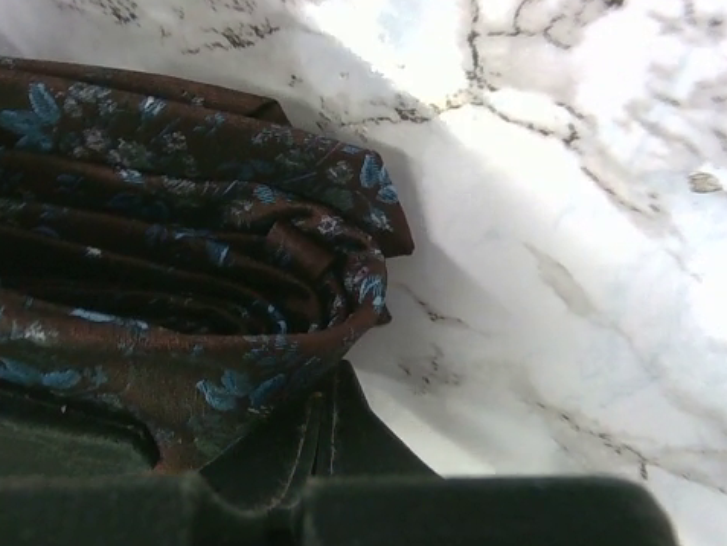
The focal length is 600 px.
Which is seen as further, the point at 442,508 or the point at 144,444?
the point at 144,444

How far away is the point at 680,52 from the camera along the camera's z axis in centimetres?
9.9

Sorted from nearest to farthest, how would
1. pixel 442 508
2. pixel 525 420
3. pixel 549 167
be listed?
pixel 442 508 < pixel 549 167 < pixel 525 420

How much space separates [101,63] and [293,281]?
0.076 meters

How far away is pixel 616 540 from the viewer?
0.103 ft

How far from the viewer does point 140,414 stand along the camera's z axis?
0.096 m

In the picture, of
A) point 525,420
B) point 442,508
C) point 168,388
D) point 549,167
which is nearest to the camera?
point 442,508

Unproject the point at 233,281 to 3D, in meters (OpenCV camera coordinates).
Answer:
(-0.026, 0.002, 0.119)

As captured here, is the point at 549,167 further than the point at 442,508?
Yes

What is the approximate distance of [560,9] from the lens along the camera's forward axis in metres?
0.103

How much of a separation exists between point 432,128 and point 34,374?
8.3 cm

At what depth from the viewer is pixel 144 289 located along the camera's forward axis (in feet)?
0.388

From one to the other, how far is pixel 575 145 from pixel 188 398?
0.269 ft

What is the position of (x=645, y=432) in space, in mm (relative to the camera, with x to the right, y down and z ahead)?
(63, 35, 132)

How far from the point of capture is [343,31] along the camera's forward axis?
119 millimetres

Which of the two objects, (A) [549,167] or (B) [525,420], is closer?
(A) [549,167]

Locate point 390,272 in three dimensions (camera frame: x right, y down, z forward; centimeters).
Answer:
(0.6, 0.0, 13.9)

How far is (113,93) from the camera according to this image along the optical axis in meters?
0.104

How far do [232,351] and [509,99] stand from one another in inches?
2.69

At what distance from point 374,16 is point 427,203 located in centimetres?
3.8

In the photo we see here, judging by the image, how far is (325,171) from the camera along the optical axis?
115 mm

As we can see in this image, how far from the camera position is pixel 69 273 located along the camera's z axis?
0.116 metres

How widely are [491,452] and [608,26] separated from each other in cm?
10.0
